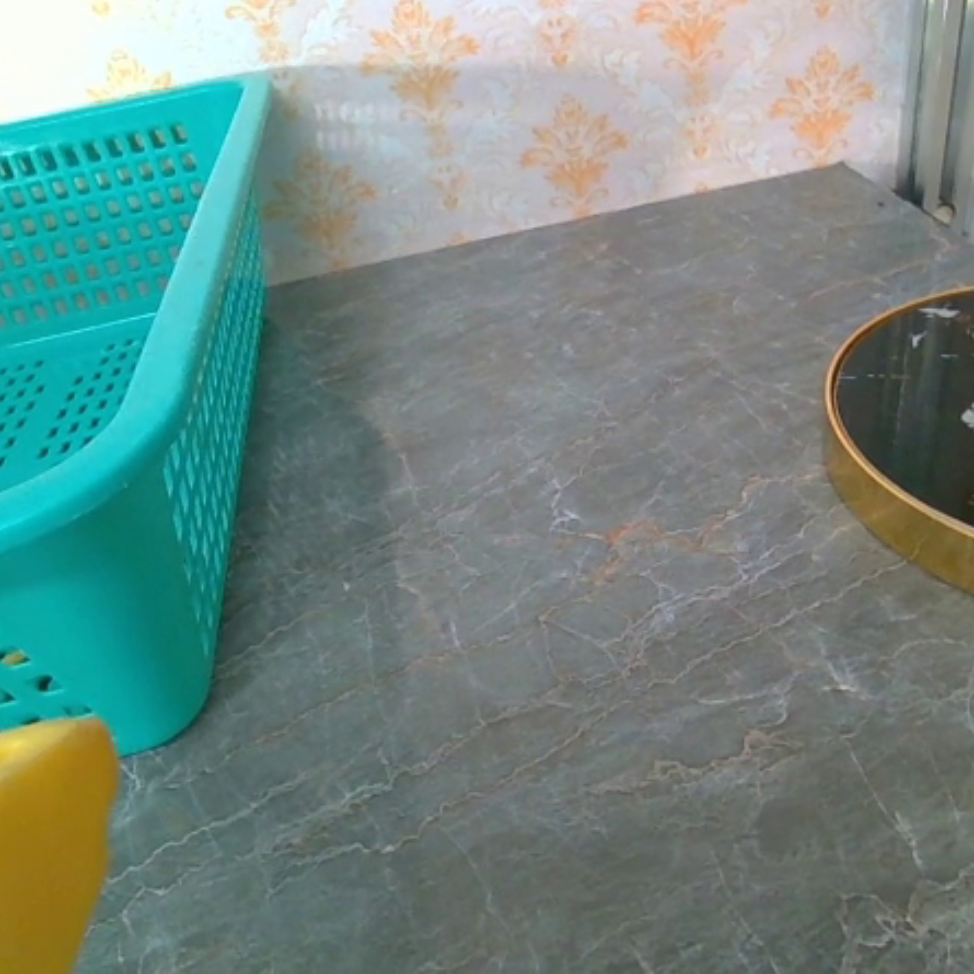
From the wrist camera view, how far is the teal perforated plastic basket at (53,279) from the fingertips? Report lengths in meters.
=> 0.437
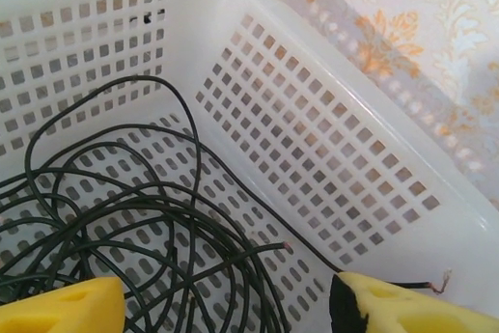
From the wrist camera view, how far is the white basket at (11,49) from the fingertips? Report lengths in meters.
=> 0.165
